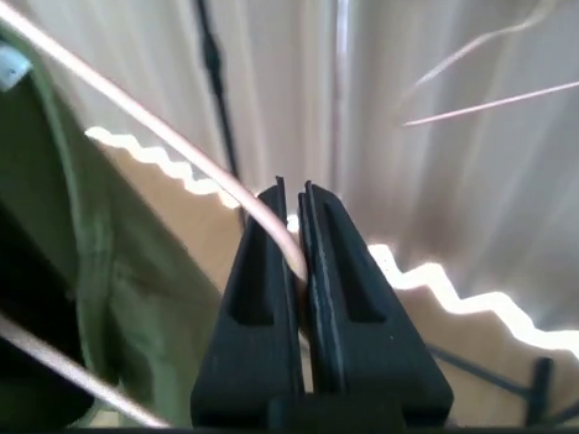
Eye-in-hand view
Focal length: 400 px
Comparing how far the point at (514, 40) and the point at (335, 36) are from the camera, the nearer is the point at (514, 40).
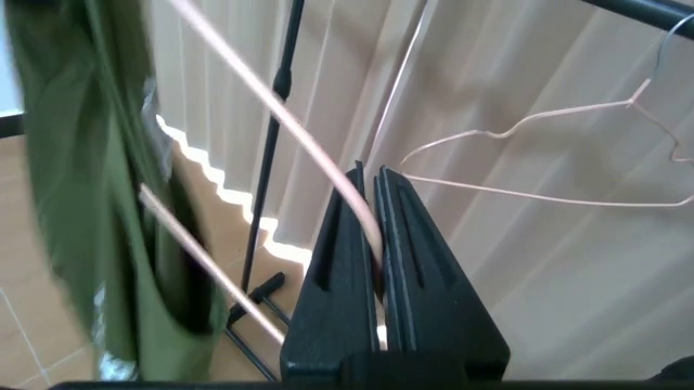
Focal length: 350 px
Comparing how far the point at (252, 173) and the point at (491, 301) are from the camera, the nearer is the point at (491, 301).
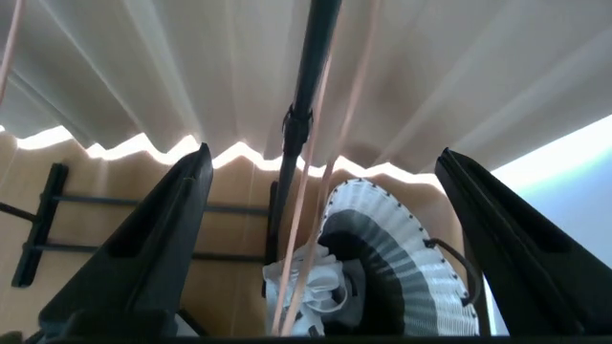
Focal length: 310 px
Comparing how far the point at (376, 170) and the point at (353, 305) are from the camera, the nearer is the point at (353, 305).
